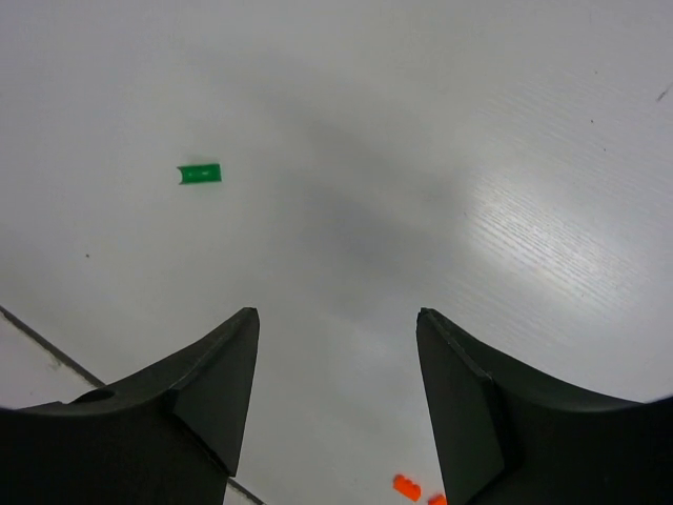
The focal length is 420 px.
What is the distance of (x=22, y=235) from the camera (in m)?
0.432

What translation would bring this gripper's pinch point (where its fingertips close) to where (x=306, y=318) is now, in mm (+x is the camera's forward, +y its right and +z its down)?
(221, -31, 32)

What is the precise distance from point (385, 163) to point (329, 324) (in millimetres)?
146

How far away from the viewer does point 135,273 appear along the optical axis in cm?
40.6

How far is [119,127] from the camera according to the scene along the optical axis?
1.267 feet

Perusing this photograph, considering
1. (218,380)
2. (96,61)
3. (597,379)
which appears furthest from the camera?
(96,61)

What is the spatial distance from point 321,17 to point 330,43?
0.87 inches

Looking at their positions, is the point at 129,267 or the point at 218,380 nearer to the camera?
the point at 218,380

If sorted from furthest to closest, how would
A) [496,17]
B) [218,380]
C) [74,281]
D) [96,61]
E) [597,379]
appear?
1. [74,281]
2. [96,61]
3. [597,379]
4. [496,17]
5. [218,380]

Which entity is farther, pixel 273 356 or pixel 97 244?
pixel 97 244

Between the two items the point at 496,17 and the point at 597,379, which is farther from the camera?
the point at 597,379

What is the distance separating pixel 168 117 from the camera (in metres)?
0.373

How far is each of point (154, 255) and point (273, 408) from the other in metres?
0.187

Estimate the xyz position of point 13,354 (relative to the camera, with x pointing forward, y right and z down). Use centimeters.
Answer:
(45.5, -36.8, 10.7)

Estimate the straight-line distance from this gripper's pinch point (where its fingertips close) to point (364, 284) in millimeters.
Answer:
205

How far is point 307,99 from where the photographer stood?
340mm

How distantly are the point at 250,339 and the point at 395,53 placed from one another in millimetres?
269

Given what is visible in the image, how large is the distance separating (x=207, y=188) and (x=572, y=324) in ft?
1.071

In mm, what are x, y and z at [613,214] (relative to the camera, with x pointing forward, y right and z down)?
(300, 197, -32)

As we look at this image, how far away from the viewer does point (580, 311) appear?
31.6 centimetres

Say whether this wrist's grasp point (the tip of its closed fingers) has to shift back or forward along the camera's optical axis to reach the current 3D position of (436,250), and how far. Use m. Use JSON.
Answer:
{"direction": "forward", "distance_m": 0.186}

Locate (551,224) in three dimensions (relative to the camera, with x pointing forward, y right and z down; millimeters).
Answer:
(311, 157, -25)

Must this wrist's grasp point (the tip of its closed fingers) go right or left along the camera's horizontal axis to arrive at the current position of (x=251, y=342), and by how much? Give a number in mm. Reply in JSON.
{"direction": "left", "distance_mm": 28}

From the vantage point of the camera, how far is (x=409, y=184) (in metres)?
0.332

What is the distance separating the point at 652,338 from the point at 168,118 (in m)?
0.437

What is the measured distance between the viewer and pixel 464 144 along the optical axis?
31.7 cm

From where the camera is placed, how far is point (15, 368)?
457 mm
